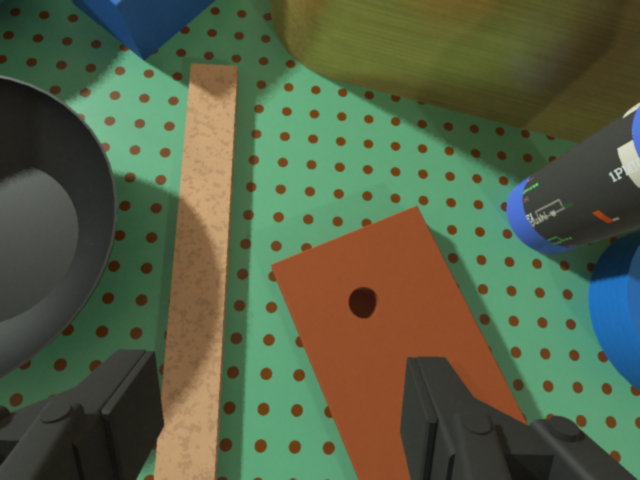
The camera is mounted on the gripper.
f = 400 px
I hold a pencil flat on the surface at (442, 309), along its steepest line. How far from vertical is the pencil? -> Around 90 degrees
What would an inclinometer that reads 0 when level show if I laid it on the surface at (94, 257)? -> Around 42 degrees
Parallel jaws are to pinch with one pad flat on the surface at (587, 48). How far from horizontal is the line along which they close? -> Around 0 degrees
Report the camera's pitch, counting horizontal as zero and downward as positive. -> Around 75 degrees
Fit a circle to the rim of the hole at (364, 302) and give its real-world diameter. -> Around 0.014 m
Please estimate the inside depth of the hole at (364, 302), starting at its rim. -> Around 0.012 m
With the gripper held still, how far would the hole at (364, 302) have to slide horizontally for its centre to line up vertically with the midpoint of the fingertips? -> Around 0.046 m
